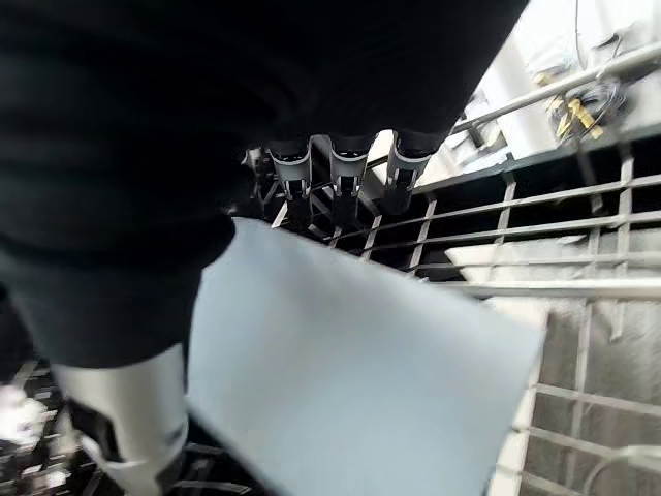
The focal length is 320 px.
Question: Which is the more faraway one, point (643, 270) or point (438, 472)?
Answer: point (643, 270)

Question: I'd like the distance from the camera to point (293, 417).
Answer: approx. 0.093 meters

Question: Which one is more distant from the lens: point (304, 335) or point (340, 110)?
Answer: point (304, 335)

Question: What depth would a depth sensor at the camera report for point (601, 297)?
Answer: approx. 0.094 meters

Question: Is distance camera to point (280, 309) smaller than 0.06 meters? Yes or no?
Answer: no

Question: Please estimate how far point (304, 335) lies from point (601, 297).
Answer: approx. 0.089 meters

